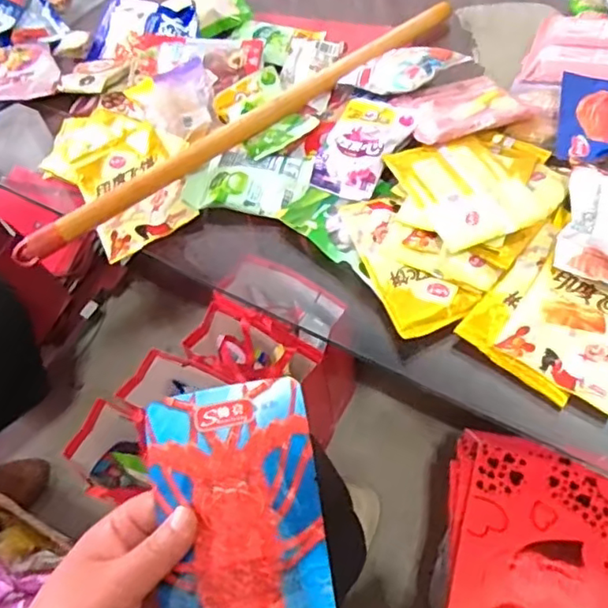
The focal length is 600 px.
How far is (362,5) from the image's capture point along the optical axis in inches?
44.45

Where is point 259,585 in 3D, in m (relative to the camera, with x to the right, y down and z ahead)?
(-0.023, 0.150, 0.343)

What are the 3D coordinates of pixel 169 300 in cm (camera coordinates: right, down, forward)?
(-24.9, -1.2, 112.1)

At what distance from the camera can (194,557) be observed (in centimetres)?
35.4

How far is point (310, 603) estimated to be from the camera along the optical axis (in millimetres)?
347

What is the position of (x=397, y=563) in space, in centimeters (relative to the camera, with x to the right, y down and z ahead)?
(13.4, 36.4, 89.1)

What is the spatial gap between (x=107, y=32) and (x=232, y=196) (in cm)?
38.1

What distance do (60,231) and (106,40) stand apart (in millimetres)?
382

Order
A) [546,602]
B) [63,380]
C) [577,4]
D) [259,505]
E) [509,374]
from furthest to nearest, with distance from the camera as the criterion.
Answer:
[63,380]
[577,4]
[546,602]
[509,374]
[259,505]

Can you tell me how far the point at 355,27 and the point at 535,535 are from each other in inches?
37.28

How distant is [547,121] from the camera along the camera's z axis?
631 millimetres

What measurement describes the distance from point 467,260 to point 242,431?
0.276 meters

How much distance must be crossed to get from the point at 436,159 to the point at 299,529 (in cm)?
38.9

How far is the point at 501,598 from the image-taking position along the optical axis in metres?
0.652

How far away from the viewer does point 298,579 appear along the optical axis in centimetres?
35.2

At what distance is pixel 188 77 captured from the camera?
0.700 meters

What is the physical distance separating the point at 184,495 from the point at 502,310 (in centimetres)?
31.0

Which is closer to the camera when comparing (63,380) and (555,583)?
(555,583)

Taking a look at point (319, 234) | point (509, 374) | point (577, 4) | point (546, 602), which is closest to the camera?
point (509, 374)

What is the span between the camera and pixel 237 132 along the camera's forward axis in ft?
2.172

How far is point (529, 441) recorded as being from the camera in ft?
2.604

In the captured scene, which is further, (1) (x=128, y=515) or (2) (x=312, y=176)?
(2) (x=312, y=176)

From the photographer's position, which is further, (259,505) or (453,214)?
(453,214)
